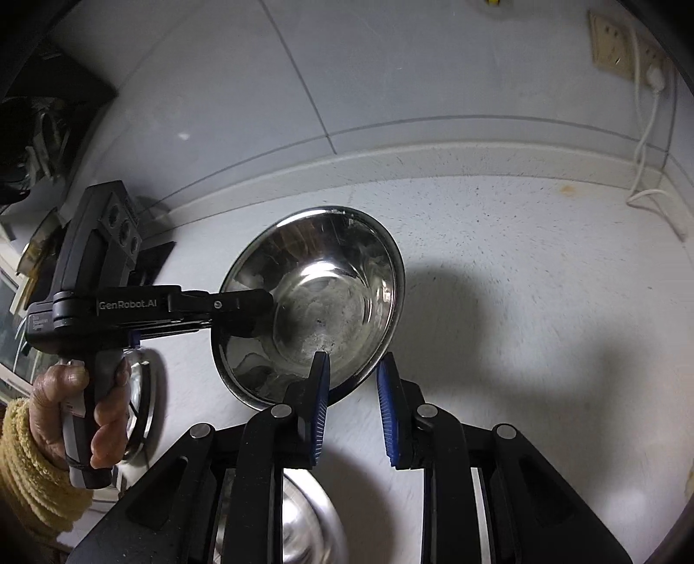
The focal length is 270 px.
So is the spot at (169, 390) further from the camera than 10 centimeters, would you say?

Yes.

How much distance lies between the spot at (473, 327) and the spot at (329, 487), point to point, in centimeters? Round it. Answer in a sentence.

From the spot at (473, 327) to the spot at (329, 487) it is 19 centimeters.

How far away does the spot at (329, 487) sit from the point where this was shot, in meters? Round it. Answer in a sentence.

The distance between the lens and the spot at (329, 487) is 0.19 meters.

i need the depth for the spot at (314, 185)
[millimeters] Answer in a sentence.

The distance between the lens and the spot at (314, 185) is 432 millimeters.

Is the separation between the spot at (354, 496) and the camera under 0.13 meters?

No.

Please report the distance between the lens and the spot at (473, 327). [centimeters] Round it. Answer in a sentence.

In this image, the depth of the spot at (473, 327) is roughly 23 centimeters.

